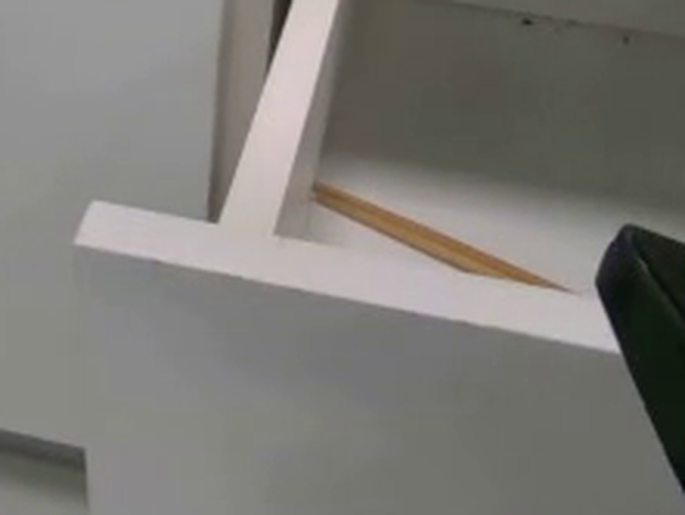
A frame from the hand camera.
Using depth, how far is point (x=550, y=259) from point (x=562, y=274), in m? It's about 0.011 m.
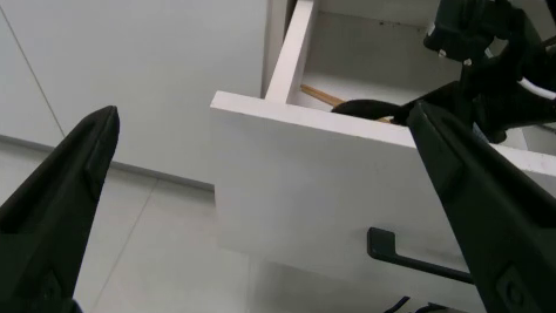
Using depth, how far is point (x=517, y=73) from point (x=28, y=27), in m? It's about 0.596 m.
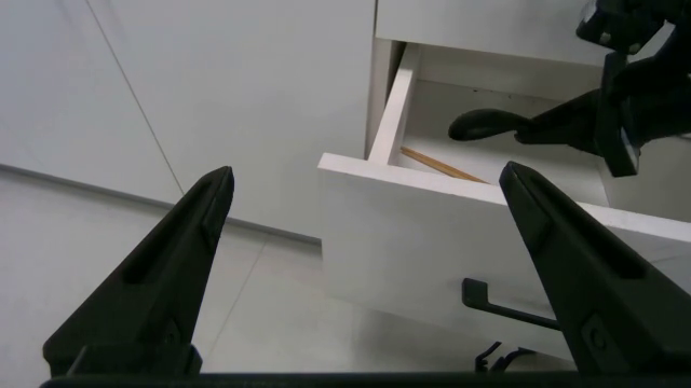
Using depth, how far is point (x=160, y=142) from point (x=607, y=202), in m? It's about 0.717 m.
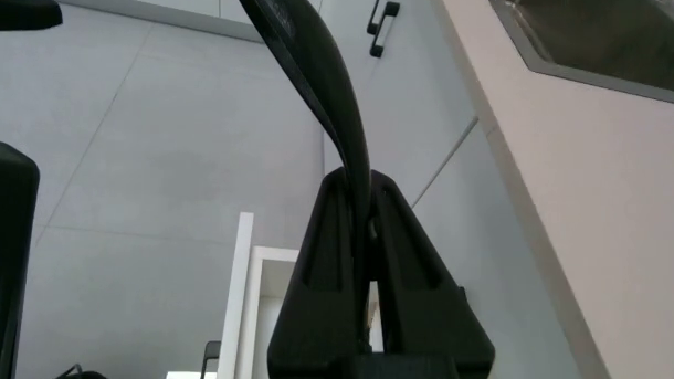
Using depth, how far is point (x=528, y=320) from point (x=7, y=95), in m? It's about 1.639 m.
